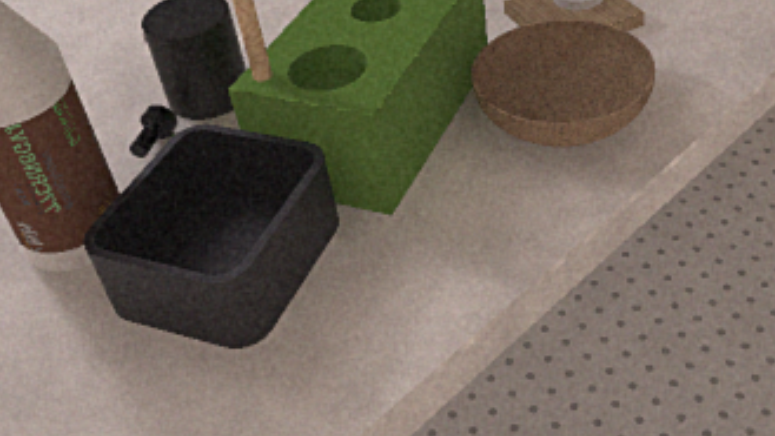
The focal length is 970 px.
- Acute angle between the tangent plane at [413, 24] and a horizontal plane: 1°
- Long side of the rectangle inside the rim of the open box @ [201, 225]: 0.100 m
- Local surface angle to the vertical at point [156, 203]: 0°
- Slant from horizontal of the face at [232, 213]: 0°
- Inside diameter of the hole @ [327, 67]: 0.046 m
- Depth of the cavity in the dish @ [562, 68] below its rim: 0.025 m
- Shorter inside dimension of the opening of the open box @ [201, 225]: 0.087 m
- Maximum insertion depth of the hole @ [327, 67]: 0.019 m
